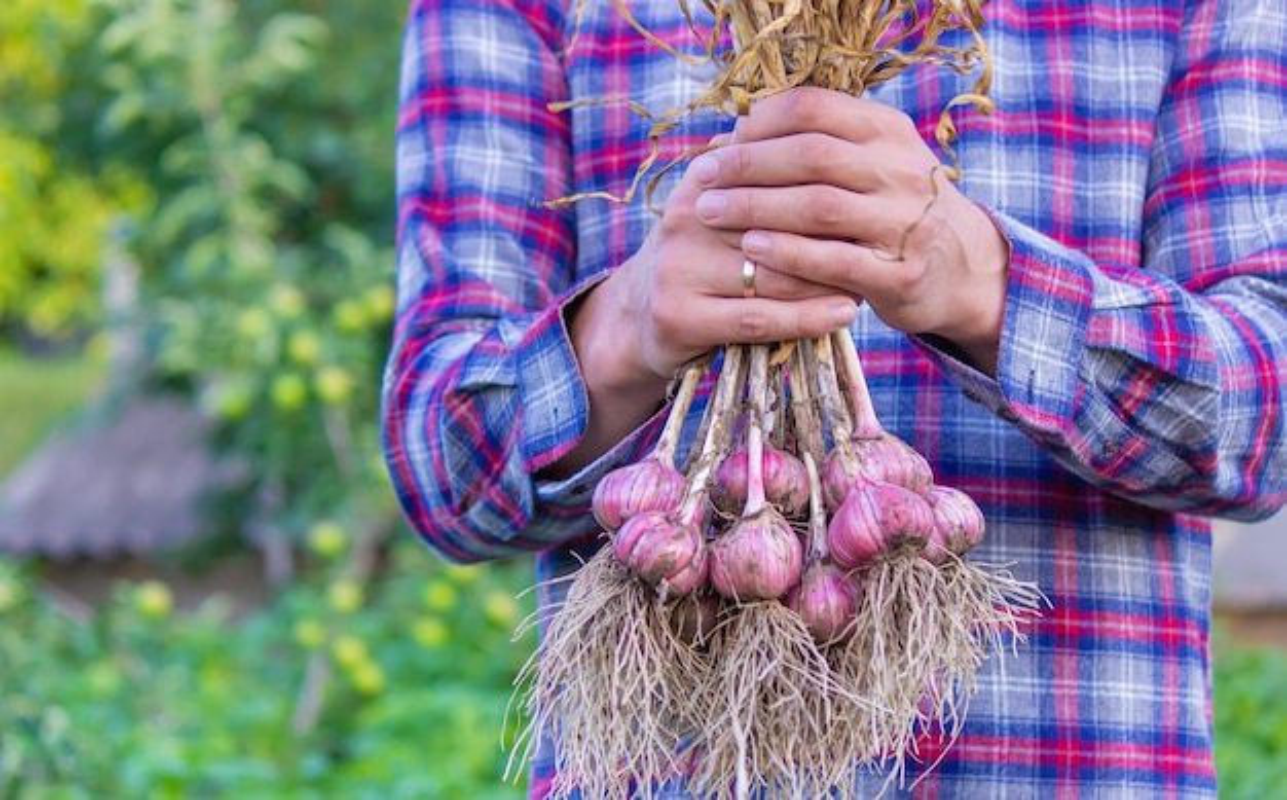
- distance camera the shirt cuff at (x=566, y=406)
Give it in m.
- 1.153 m
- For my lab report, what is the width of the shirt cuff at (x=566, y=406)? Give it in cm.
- 6.9 cm
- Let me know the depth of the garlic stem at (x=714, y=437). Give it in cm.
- 108.0 cm
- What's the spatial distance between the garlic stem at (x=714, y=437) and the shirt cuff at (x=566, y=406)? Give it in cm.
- 10.1 cm
